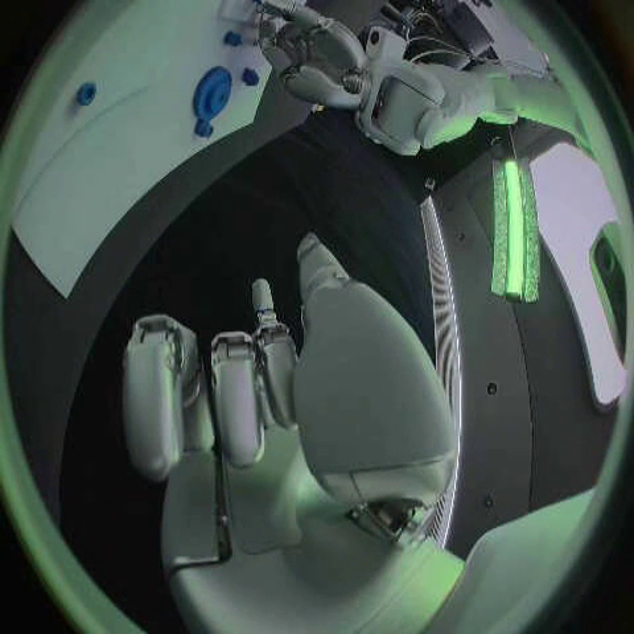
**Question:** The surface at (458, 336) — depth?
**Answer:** 115.9 centimeters

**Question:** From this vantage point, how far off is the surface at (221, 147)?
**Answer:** 25.4 centimeters

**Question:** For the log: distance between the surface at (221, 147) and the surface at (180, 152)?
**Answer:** 12.0 centimeters

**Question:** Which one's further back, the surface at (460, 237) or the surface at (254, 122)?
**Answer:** The surface at (460, 237)

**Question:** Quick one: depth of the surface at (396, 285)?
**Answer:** 114.2 centimeters

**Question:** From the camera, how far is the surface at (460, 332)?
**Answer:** 116.4 centimeters

